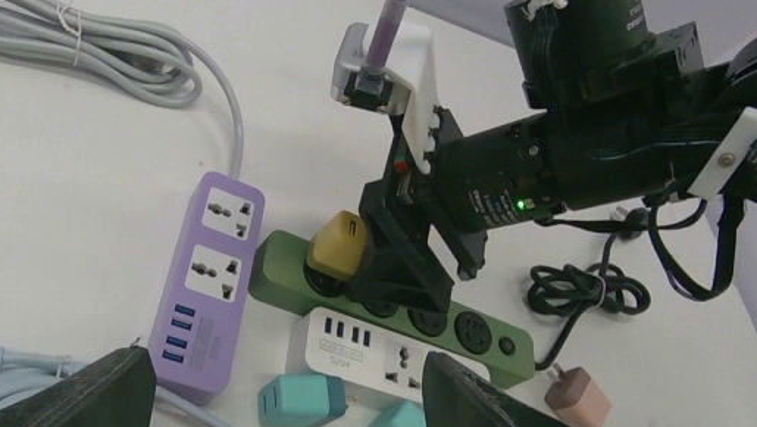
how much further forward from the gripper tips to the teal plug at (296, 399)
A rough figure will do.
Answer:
4 in.
